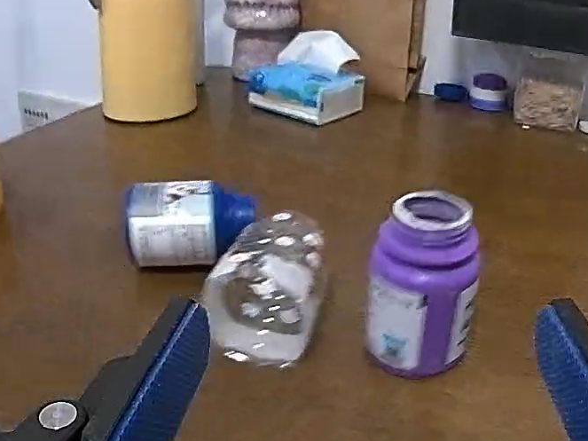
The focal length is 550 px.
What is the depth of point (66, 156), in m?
0.571
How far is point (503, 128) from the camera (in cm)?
75.4
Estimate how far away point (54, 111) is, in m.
1.285
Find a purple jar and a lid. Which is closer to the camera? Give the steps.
Purple jar: at (427, 246), depth: about 28.4 cm
Lid: at (235, 210), depth: about 38.1 cm
Depths: 28.4 < 38.1
Answer: purple jar
